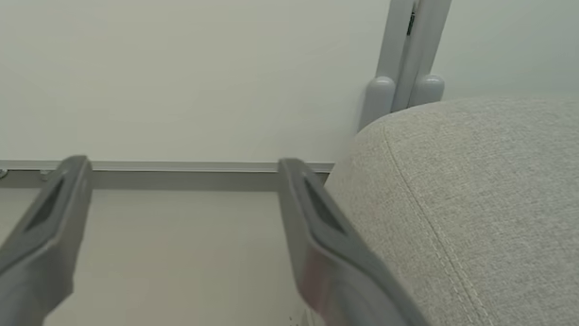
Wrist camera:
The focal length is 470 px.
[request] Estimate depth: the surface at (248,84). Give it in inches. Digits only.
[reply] 27.9
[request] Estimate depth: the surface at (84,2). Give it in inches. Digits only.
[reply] 24.0
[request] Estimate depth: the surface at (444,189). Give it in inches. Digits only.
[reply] 13.9
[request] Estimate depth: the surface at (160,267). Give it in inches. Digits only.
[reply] 25.6
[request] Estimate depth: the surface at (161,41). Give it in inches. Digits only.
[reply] 25.8
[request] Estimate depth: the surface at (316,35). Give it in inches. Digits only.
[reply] 27.0
